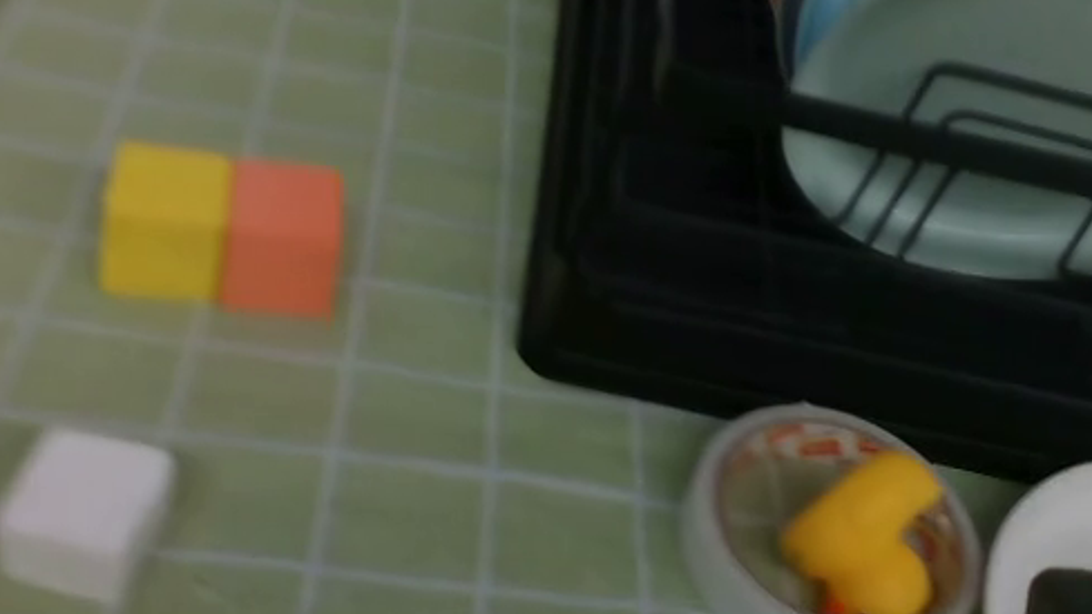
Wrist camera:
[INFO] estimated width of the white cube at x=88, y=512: 1.6 in.
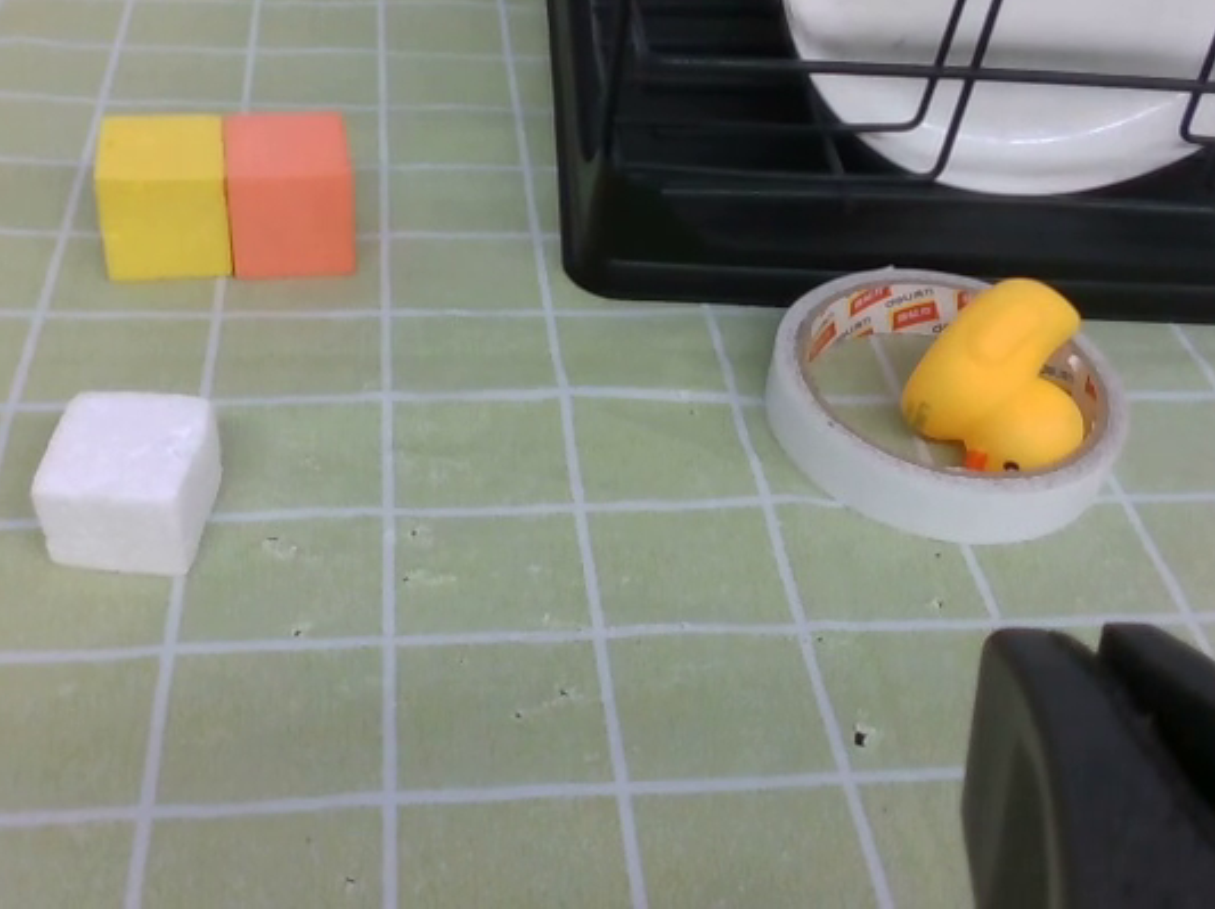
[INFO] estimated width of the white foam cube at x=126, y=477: 1.8 in.
